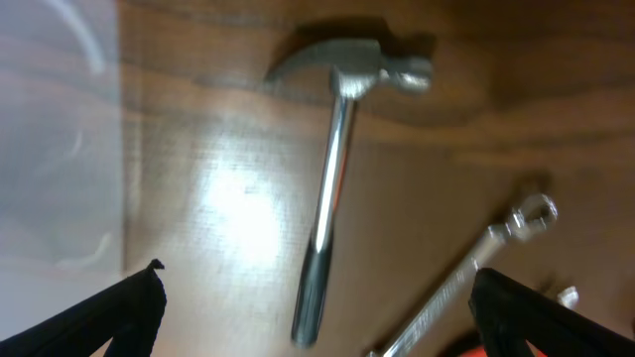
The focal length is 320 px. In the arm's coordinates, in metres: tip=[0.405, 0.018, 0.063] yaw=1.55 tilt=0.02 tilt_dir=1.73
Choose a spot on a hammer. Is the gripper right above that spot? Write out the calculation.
Hammer: at (328, 189)
Where the gripper would land: (312, 184)
Error right in the image ≈ 0.009 m
Error up in the image ≈ -0.003 m
Image right, in the arm's axes = (cos(yaw), sin(yaw)) = (cos(1.55), sin(1.55)) = (0.021, 1.000)
Image up, in the arm's axes = (-sin(yaw), cos(yaw)) = (-1.000, 0.021)
Move = error right × image right + error up × image up = 0.009 × (0.021, 1.000) + (-0.003) × (-1.000, 0.021) = (0.003, 0.009) m
Target = tip + move = (0.405, 0.018) + (0.003, 0.009) = (0.408, 0.027) m
Length of the move = √(0.003² + 0.009²) = 0.009 m
Lined up (within 0.02 m)? 0.009 < 0.02, so yes
